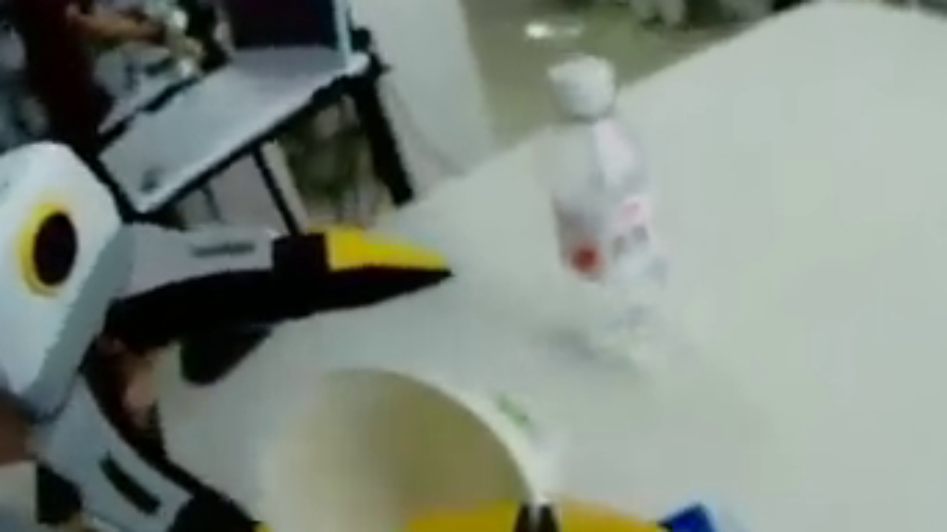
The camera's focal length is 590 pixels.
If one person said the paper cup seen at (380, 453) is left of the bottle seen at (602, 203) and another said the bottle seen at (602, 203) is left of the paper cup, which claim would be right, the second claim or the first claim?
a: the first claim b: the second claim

a

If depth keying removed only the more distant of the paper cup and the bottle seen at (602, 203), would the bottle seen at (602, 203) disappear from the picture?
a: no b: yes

b

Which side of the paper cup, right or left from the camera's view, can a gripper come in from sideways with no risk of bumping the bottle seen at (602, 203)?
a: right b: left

b

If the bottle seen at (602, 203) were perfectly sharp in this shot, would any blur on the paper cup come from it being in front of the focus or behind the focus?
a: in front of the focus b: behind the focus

a

